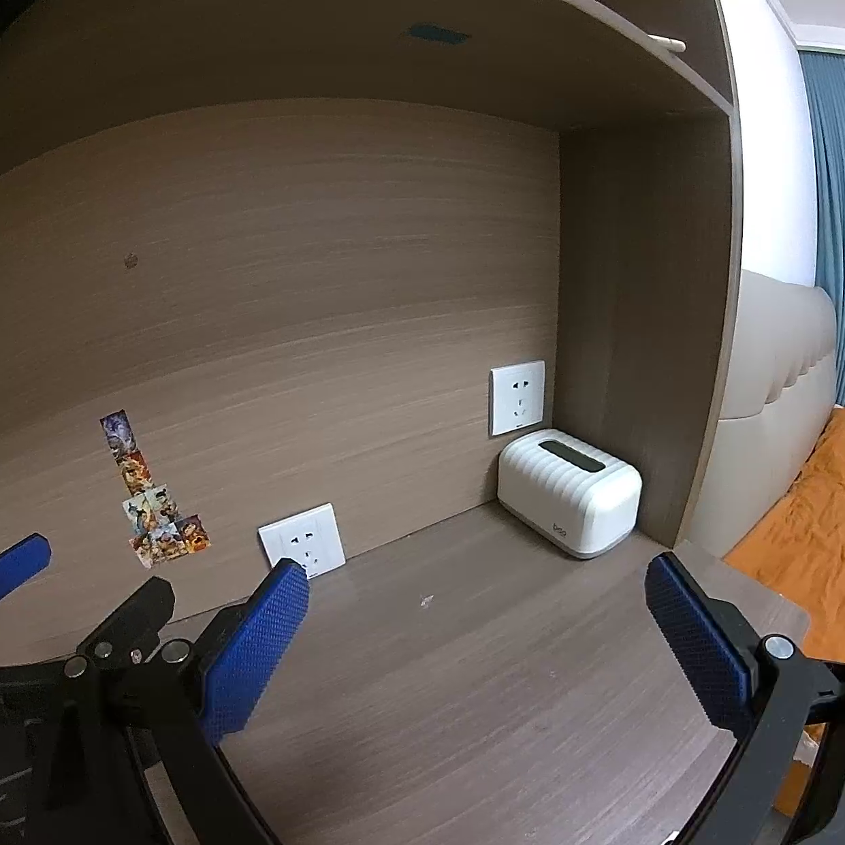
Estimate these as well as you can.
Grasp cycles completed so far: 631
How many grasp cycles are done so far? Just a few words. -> 631 grasp cycles
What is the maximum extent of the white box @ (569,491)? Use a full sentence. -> The span of the white box @ (569,491) along its longest direction is 188 mm.
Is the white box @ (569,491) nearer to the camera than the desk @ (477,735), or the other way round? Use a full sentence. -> Out of the desk @ (477,735) and the white box @ (569,491), closest to the camera is the desk.
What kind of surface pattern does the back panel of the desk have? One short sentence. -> It has a fine horizontal wood-grain pattern.
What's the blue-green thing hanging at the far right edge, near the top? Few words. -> A curtain
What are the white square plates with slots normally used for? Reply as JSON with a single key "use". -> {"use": "plugging in electrical devices"}
